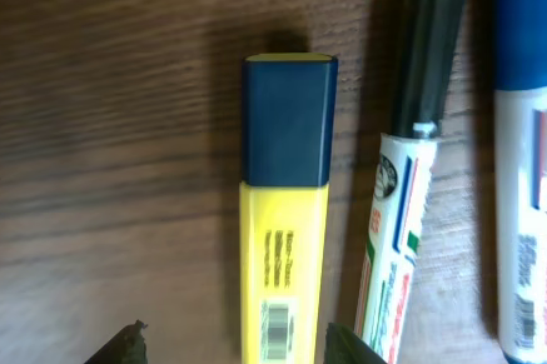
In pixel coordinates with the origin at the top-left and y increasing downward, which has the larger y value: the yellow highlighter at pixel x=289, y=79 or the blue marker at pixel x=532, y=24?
the yellow highlighter

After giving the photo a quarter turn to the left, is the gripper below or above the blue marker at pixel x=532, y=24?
below

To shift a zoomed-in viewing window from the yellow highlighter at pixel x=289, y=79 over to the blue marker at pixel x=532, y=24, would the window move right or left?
right

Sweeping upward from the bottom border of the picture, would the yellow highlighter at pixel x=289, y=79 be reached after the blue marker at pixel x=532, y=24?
no

